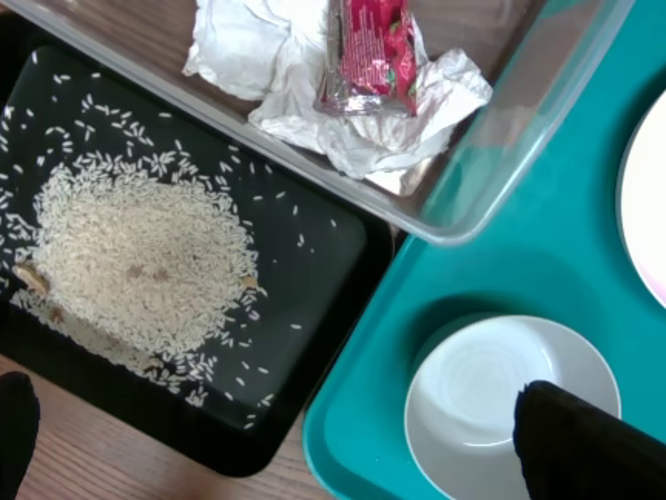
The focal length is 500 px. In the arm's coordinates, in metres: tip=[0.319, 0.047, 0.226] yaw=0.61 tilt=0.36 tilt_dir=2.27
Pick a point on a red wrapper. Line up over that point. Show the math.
Red wrapper: at (372, 67)
Spot straight below the gripper: (289, 242)
Error right in the image ≈ 0.041 m
Error up in the image ≈ 0.099 m
Image right, in the arm's axes = (cos(yaw), sin(yaw)) = (cos(0.61), sin(0.61)) = (0.820, 0.573)
Image up, in the arm's axes = (-sin(yaw), cos(yaw)) = (-0.573, 0.820)
Move = error right * image right + error up * image up = 0.041 * (0.820, 0.573) + 0.099 * (-0.573, 0.820) = (-0.023, 0.105) m
New position = tip + move = (0.319, 0.047) + (-0.023, 0.105) = (0.296, 0.152) m
Length of the move = sqrt((-0.023)^2 + 0.105^2) = 0.107 m
Lined up to begin with (within 0.02 m)? 0.107 >= 0.02, so no
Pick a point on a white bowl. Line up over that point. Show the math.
White bowl: at (512, 351)
Spot straight below the gripper: (289, 242)
Error right in the image ≈ 0.145 m
Error up in the image ≈ -0.067 m
Image right, in the arm's axes = (cos(yaw), sin(yaw)) = (cos(0.61), sin(0.61)) = (0.820, 0.573)
Image up, in the arm's axes = (-sin(yaw), cos(yaw)) = (-0.573, 0.820)
Move = error right * image right + error up * image up = 0.145 * (0.820, 0.573) + (-0.067) * (-0.573, 0.820) = (0.157, 0.028) m
New position = tip + move = (0.319, 0.047) + (0.157, 0.028) = (0.476, 0.075) m
Length of the move = sqrt(0.157^2 + 0.028^2) = 0.159 m
Lined up to begin with (within 0.02 m)? 0.159 >= 0.02, so no
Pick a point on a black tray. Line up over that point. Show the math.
Black tray: at (235, 451)
Spot straight below the gripper: (289, 242)
Error right in the image ≈ -0.034 m
Error up in the image ≈ -0.137 m
Image right, in the arm's axes = (cos(yaw), sin(yaw)) = (cos(0.61), sin(0.61)) = (0.820, 0.573)
Image up, in the arm's axes = (-sin(yaw), cos(yaw)) = (-0.573, 0.820)
Move = error right * image right + error up * image up = -0.034 * (0.820, 0.573) + (-0.137) * (-0.573, 0.820) = (0.051, -0.132) m
New position = tip + move = (0.319, 0.047) + (0.051, -0.132) = (0.370, -0.085) m
Length of the move = sqrt(0.051^2 + (-0.132)^2) = 0.142 m
Lined up to begin with (within 0.02 m)? 0.142 >= 0.02, so no
